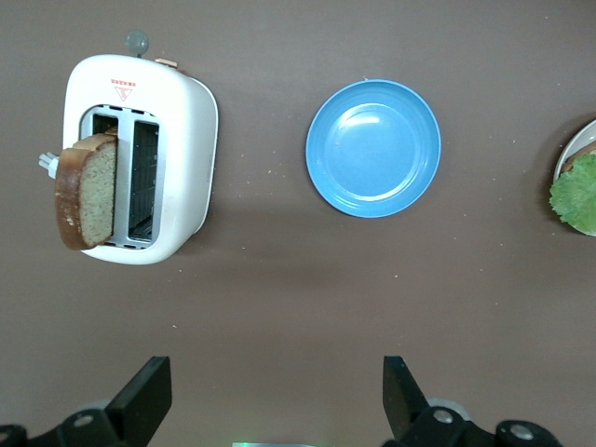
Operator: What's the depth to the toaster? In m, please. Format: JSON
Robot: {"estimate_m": 0.366}
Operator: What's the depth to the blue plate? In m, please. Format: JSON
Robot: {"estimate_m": 0.539}
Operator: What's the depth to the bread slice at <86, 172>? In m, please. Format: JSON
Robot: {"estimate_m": 0.318}
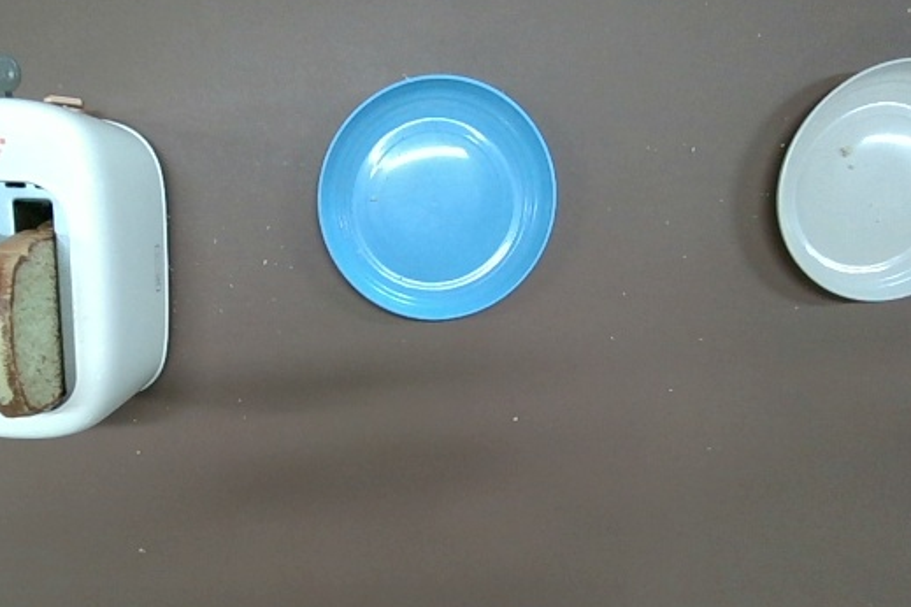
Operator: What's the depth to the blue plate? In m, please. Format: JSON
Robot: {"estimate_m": 0.579}
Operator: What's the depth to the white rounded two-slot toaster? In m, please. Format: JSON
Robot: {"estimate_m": 0.421}
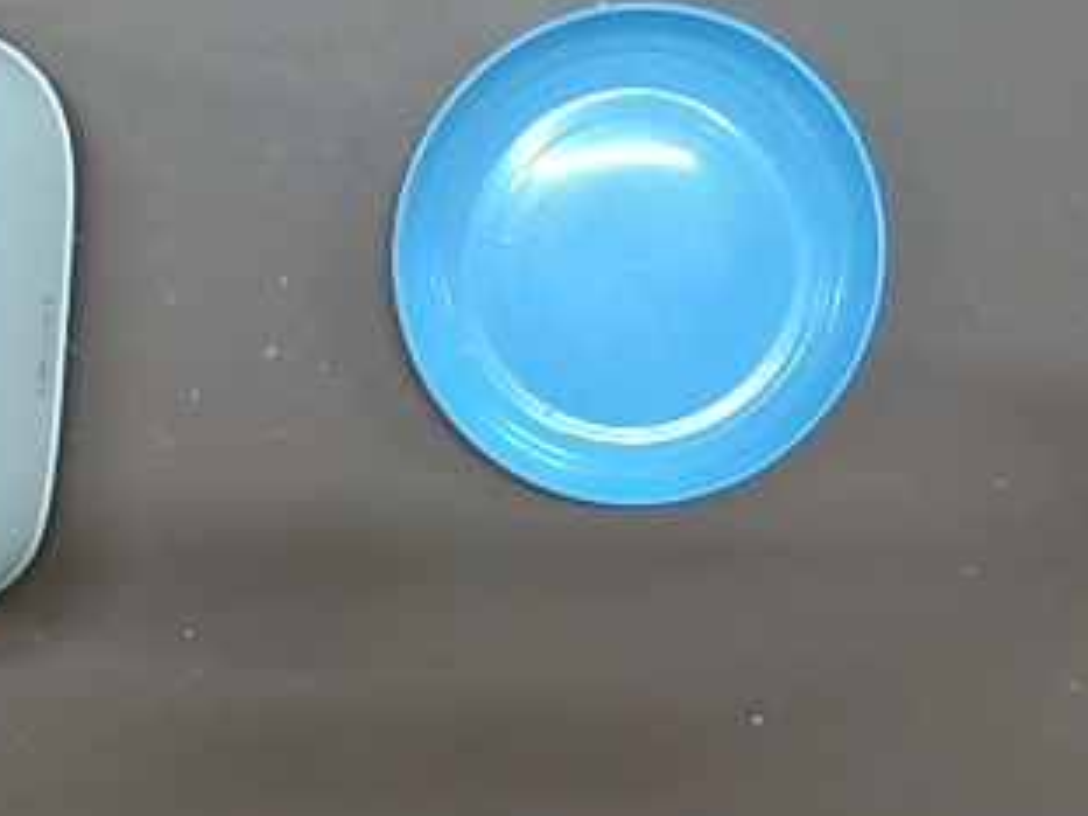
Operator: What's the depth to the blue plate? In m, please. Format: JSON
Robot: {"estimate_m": 0.557}
